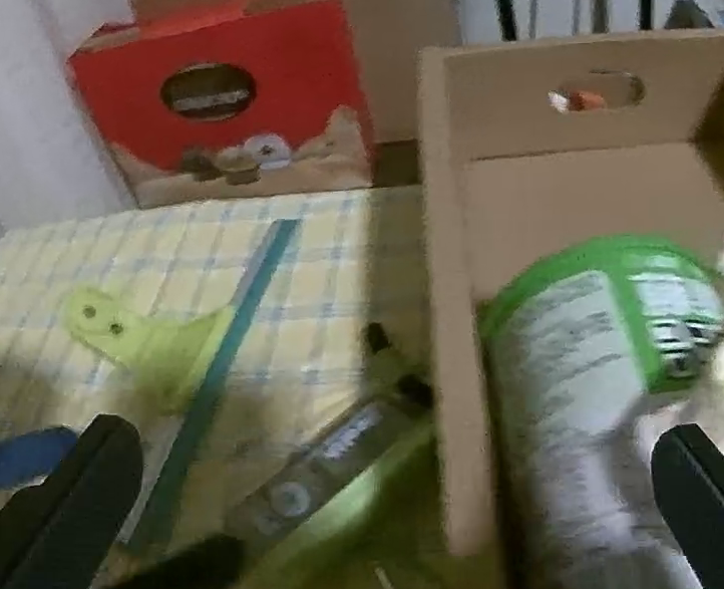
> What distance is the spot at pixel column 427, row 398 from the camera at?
Approximately 0.288 metres
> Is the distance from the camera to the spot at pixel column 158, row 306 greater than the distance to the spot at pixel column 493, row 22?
No
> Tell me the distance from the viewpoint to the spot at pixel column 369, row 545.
Approximately 0.254 metres
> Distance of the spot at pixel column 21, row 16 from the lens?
Approximately 0.478 metres
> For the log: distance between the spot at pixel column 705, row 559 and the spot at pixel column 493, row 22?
Approximately 1.072 metres
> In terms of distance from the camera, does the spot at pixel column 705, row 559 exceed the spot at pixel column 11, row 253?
No
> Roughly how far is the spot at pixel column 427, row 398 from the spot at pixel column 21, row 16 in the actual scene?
Approximately 0.508 metres
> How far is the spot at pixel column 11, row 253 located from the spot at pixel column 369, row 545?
Approximately 0.410 metres
